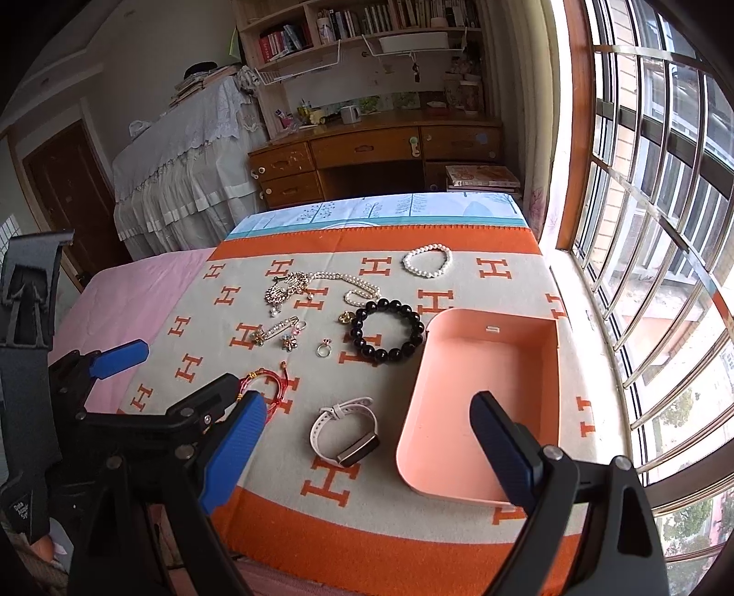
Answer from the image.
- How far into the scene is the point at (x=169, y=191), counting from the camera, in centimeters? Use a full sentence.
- The point at (x=169, y=191) is at a depth of 128.1 cm.
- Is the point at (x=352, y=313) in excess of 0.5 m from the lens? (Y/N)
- N.
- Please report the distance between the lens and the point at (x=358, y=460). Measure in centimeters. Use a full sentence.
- The estimated depth of the point at (x=358, y=460) from the camera is 23.4 cm.
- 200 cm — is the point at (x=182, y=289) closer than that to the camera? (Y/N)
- Y.
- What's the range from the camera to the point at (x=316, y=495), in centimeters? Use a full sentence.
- In camera coordinates, the point at (x=316, y=495) has a depth of 21.8 cm.
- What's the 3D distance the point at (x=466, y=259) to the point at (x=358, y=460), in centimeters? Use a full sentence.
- Measured in 3D, the distance from the point at (x=466, y=259) to the point at (x=358, y=460) is 31.1 cm.
